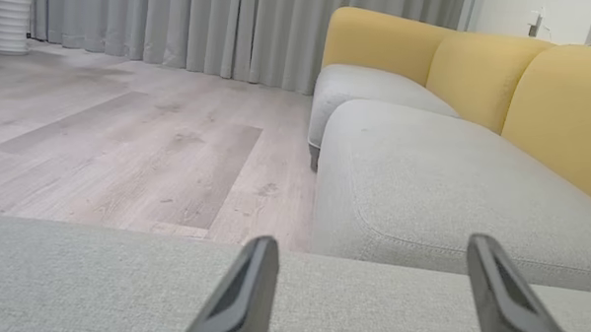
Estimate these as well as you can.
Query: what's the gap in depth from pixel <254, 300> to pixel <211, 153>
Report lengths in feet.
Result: approximately 5.9ft
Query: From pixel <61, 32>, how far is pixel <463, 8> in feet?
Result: approximately 9.2ft
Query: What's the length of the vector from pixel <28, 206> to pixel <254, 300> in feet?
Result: approximately 4.3ft
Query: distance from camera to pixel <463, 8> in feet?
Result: approximately 11.3ft
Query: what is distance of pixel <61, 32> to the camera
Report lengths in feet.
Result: approximately 12.0ft
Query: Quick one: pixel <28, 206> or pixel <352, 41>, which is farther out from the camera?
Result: pixel <352, 41>
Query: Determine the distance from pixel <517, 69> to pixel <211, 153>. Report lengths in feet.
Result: approximately 3.8ft
